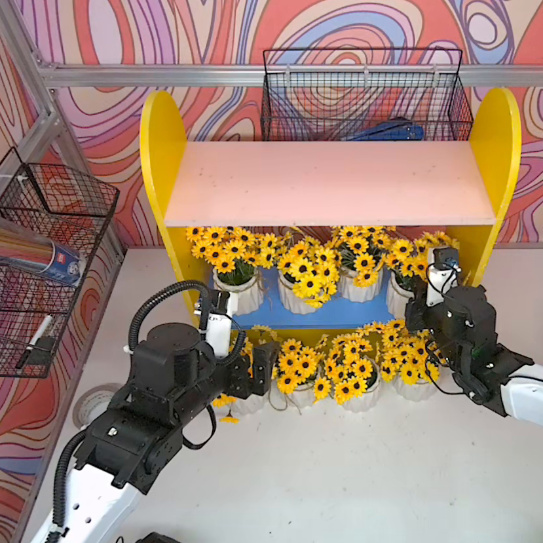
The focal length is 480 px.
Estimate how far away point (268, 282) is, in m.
0.904
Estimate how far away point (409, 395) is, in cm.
94.1
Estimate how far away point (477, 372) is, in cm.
64.7
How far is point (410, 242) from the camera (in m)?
0.812
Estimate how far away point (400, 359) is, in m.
0.858
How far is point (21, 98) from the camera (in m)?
0.884
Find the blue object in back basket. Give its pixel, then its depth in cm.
(399, 130), 90.3 cm
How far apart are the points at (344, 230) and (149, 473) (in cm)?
51.5
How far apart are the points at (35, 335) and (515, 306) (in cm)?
96.3
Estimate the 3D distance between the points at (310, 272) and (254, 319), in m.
0.175
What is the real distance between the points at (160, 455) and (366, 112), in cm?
78.1
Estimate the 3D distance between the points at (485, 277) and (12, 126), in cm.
86.9
